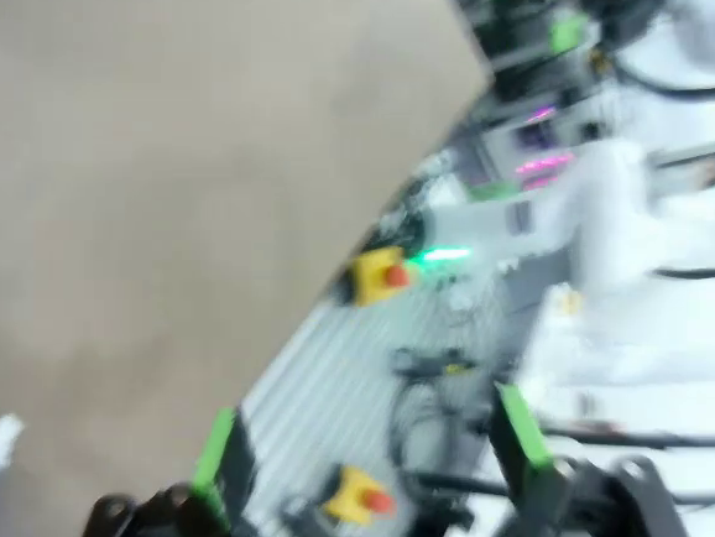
[request] Is the spot at pixel (x=170, y=345) more distant from the camera than 16 centimetres?
[reply] yes
[request] Which of the spot at pixel (x=291, y=249) or the spot at pixel (x=162, y=34) is the shorter distance from the camera?
[reply] the spot at pixel (x=162, y=34)
[request] How far from the camera would you say the spot at pixel (x=434, y=219) is? Answer in cm. Round it.
[reply] 86 centimetres
